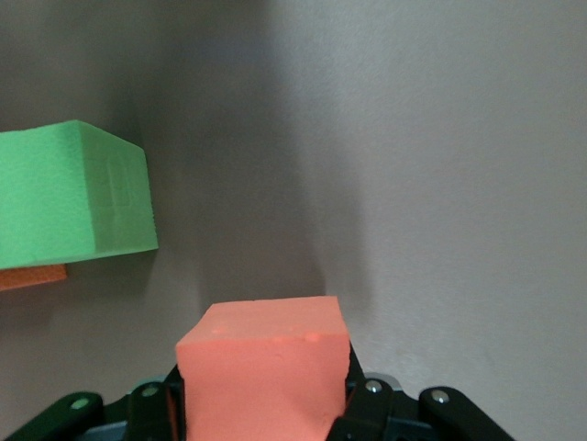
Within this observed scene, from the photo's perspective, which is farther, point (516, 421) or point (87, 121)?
point (87, 121)

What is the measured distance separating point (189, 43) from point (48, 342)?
199 millimetres

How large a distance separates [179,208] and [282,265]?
0.070m

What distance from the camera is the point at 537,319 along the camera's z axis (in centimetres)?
19.0

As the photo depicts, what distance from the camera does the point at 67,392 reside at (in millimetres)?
211

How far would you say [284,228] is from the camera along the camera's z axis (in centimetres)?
20.4

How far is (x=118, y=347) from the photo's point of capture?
209mm

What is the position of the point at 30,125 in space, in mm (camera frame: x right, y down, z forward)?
(-165, -60, 219)

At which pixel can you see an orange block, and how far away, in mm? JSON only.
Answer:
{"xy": [264, 366], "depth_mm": 123}

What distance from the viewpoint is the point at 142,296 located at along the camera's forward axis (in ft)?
0.688

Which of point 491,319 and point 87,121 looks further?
point 87,121

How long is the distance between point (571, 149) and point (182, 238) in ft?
0.732

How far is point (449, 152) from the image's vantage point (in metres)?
0.197

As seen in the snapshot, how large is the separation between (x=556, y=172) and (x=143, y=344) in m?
0.253

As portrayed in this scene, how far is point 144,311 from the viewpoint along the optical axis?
0.686 ft

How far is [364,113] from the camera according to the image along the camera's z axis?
0.202m

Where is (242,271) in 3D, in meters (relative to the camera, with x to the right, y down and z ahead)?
(-0.030, 0.028, 0.205)
